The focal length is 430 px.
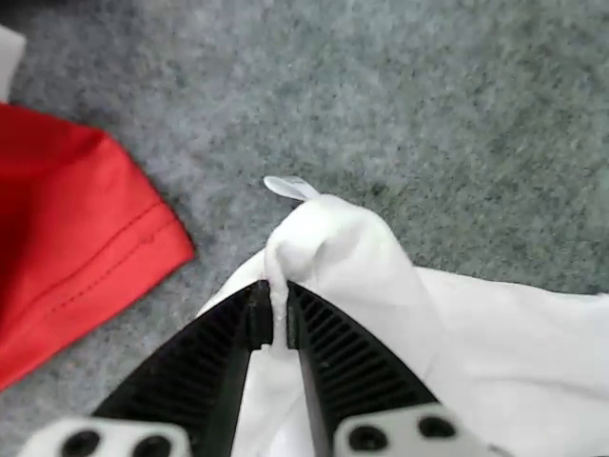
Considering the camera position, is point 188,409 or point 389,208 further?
point 389,208

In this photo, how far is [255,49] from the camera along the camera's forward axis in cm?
12.0

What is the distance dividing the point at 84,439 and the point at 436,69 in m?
0.12

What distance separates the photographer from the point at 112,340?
133 mm

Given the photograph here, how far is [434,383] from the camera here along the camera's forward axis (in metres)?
0.13

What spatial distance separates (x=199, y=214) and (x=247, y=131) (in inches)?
1.10

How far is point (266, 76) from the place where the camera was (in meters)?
0.12

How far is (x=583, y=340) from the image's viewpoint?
131 mm

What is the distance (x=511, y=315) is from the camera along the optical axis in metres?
0.13

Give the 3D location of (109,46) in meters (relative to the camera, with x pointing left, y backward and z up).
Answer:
(0.050, -0.119, 0.048)

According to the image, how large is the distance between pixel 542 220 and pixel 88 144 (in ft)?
0.44

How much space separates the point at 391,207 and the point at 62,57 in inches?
3.98

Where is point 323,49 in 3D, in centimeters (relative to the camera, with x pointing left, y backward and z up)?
(-0.9, -12.1, 4.9)

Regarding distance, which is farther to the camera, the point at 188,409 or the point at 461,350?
the point at 461,350

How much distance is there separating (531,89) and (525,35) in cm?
1.5

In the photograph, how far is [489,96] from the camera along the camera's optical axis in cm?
12.4

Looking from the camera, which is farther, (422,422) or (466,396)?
(466,396)

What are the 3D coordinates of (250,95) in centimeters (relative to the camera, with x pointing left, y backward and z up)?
(1.2, -12.2, 3.6)

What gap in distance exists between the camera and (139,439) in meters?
0.07

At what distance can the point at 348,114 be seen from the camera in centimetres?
12.3

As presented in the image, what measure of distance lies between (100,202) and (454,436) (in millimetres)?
102
